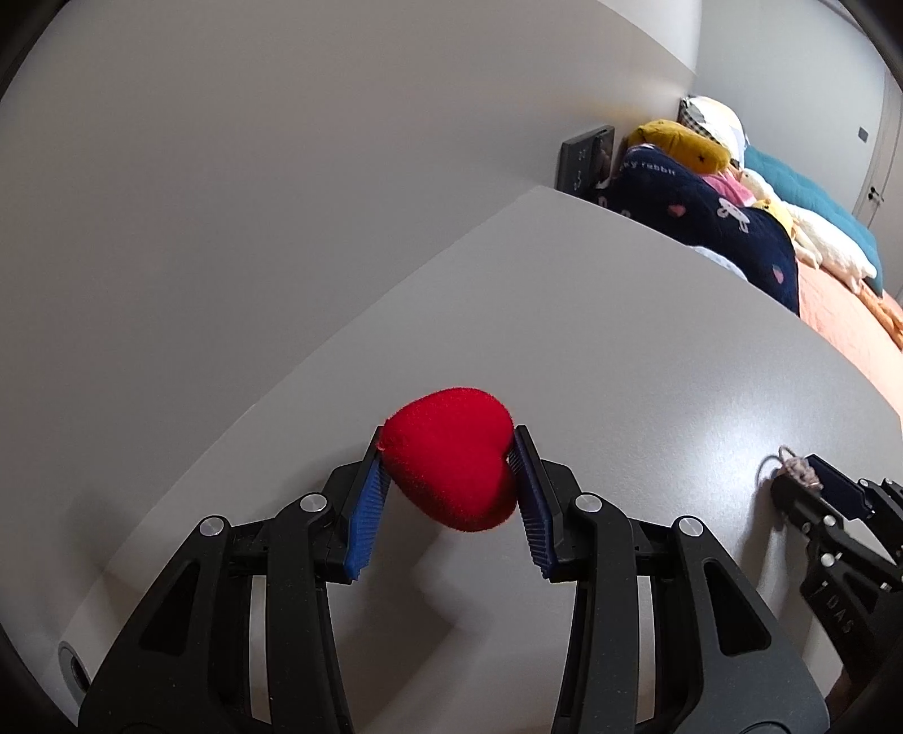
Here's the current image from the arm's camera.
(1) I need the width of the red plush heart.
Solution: 37mm
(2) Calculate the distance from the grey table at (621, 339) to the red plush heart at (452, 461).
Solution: 136mm
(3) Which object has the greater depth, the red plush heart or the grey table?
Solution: the grey table
